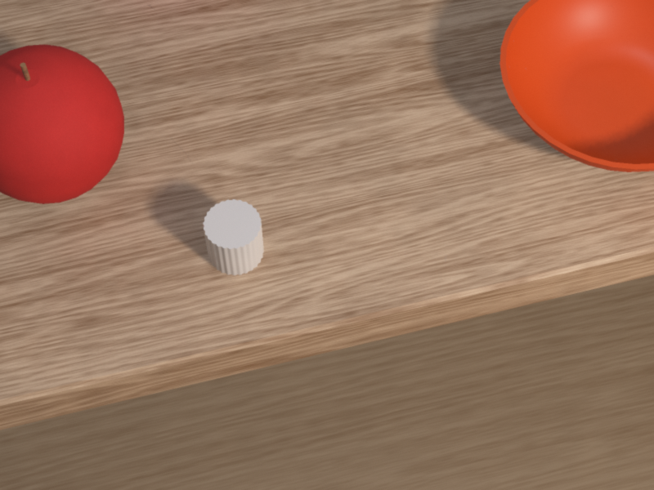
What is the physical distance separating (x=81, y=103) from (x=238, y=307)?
122mm

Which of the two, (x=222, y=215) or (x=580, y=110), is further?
(x=580, y=110)

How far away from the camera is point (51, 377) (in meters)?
0.558

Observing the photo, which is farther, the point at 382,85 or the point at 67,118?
the point at 382,85

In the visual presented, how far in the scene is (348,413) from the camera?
1230 mm

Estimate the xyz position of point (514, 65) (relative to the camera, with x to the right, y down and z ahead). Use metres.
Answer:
(0.098, -0.093, 0.623)

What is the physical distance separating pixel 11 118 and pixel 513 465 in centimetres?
78.4

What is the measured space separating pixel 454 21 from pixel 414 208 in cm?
12.6

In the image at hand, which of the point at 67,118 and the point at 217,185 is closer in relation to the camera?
the point at 67,118

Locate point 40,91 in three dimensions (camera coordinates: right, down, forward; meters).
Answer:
(-0.133, -0.071, 0.553)

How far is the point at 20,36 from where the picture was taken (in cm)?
66.2

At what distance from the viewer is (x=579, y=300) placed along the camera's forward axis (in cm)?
129.7

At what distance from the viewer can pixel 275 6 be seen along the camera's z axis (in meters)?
0.673

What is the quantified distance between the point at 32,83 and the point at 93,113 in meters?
0.031

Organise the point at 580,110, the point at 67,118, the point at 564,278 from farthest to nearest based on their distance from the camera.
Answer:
the point at 580,110 > the point at 564,278 > the point at 67,118

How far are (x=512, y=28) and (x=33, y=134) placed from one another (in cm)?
25.0

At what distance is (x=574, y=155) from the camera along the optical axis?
58.2cm

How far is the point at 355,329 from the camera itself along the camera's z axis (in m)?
0.581

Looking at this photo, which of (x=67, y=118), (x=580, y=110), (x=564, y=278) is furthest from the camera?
(x=580, y=110)

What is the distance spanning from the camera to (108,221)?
60.1 centimetres

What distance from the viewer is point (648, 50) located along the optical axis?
2.122 ft

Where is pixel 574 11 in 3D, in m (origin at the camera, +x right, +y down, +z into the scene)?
(0.133, -0.126, 0.646)

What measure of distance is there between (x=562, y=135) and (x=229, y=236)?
0.184 meters
